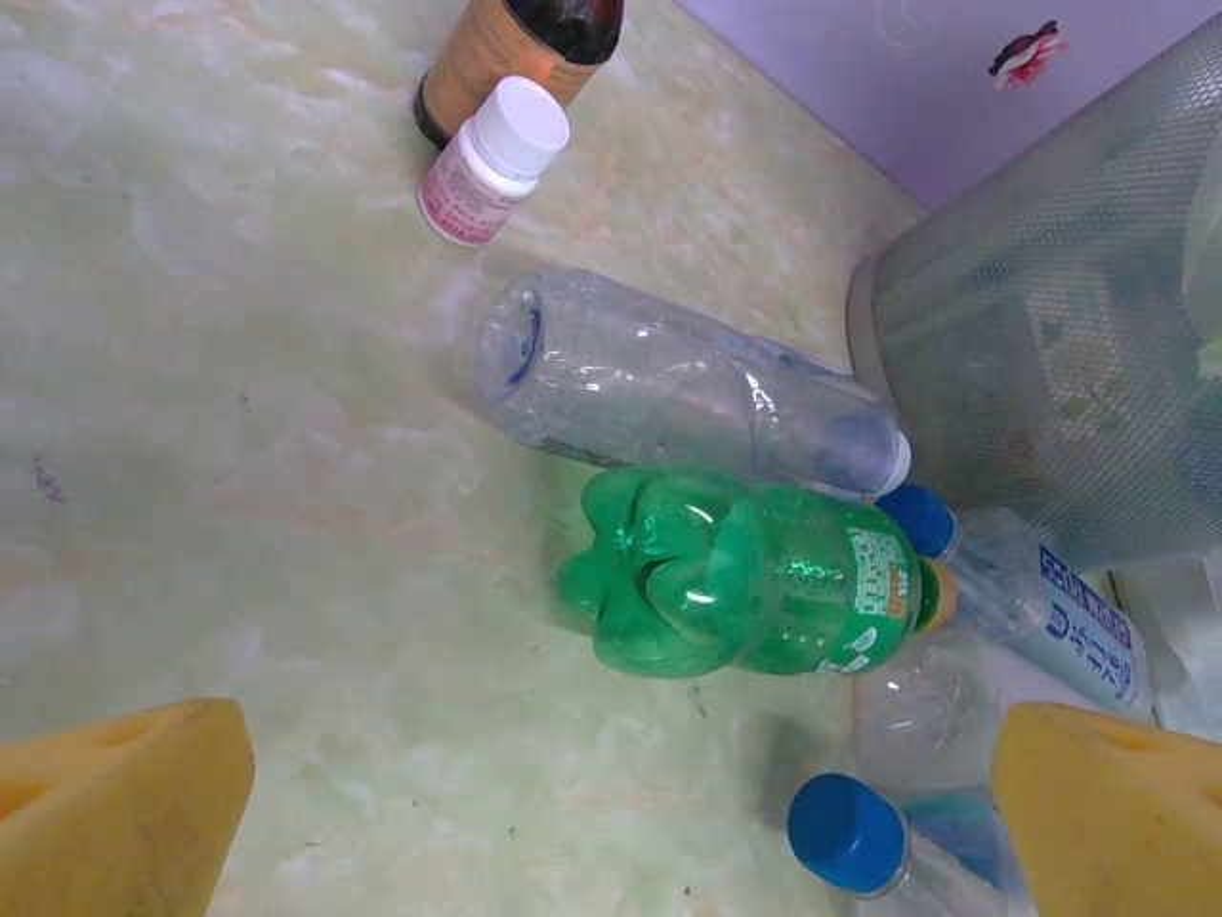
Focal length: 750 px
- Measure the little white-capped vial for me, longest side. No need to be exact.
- Based on the photo, the length of the little white-capped vial is estimated at 5 centimetres.
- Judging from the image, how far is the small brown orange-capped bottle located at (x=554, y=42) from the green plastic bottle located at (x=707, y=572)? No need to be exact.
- As the crow flies, the small brown orange-capped bottle located at (x=554, y=42) to the green plastic bottle located at (x=707, y=572) is 16 centimetres.
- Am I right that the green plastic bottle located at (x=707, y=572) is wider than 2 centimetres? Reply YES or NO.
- YES
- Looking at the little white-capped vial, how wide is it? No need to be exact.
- The width across the little white-capped vial works out to 3 centimetres.
